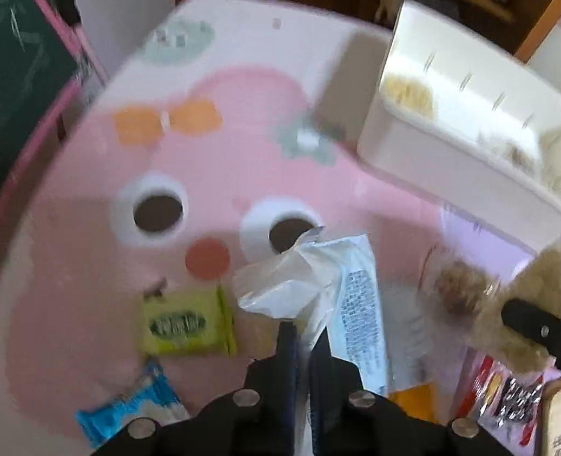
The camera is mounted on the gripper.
the green packet located at (x=184, y=324) ↔ point (x=252, y=235) distance (cm) ... 8.8
camera depth of point (x=466, y=342) (cm) ... 23.9
